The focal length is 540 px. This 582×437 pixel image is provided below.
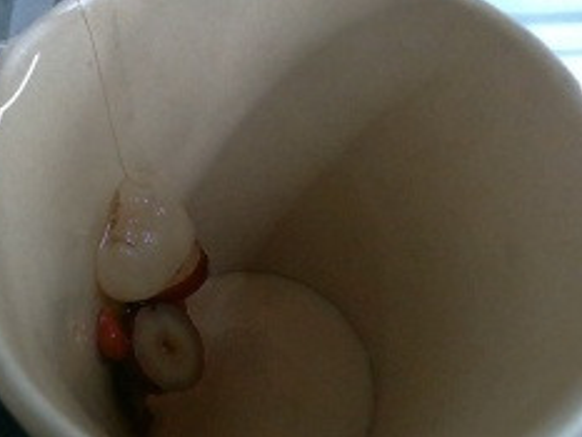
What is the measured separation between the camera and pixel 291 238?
0.157 meters

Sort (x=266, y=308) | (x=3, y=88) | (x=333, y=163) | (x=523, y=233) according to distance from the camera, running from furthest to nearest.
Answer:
(x=266, y=308)
(x=333, y=163)
(x=523, y=233)
(x=3, y=88)

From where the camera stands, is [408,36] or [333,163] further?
[333,163]

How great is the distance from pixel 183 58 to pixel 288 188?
0.053 meters

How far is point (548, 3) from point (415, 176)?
1696 millimetres

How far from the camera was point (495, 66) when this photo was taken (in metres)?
0.091

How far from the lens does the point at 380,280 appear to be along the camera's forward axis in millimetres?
139

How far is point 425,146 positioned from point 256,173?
0.046 m

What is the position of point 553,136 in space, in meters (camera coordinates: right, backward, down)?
(0.038, -0.085, -0.012)

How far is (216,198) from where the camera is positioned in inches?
5.51

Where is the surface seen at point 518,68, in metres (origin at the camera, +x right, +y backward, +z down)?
(0.035, -0.088, -0.023)

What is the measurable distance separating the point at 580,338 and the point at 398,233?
57mm

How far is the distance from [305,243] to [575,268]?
0.086 meters

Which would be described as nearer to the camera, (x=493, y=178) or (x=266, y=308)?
(x=493, y=178)

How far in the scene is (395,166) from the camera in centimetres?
11.6

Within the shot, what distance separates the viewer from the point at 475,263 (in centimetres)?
10.0

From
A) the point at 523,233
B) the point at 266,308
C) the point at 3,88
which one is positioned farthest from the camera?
the point at 266,308

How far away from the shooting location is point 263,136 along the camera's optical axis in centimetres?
12.6

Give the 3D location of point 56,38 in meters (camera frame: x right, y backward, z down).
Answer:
(-0.036, -0.077, -0.027)

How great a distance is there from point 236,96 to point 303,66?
0.61 inches

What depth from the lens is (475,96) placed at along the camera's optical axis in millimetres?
95

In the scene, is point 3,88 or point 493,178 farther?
point 493,178

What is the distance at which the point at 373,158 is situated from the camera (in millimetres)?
121
